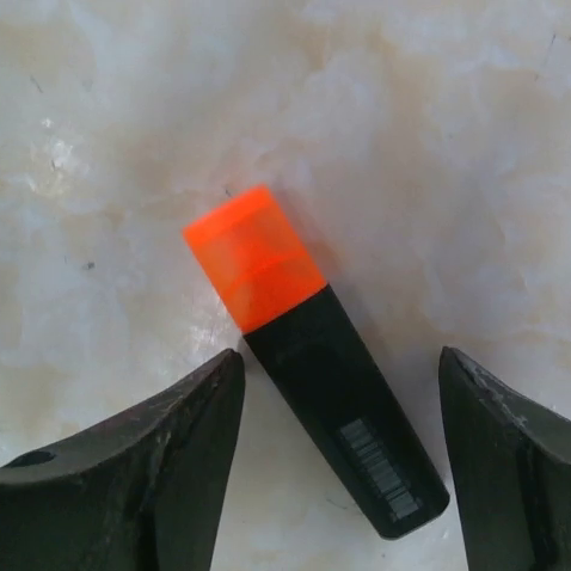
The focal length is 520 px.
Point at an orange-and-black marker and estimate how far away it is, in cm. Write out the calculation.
Pixel: (271, 287)
Edges: (222, 207), (419, 526)
Span in pixels = sqrt((419 - 222)^2 + (526 - 207)^2) = 375 px
True span: about 10.4 cm
Depth = focal length * true span / span in pixels = 520 * 10.4 / 375 = 14.4 cm
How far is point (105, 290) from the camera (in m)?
0.15
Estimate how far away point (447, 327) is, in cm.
15.1
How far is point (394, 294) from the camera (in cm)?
15.0
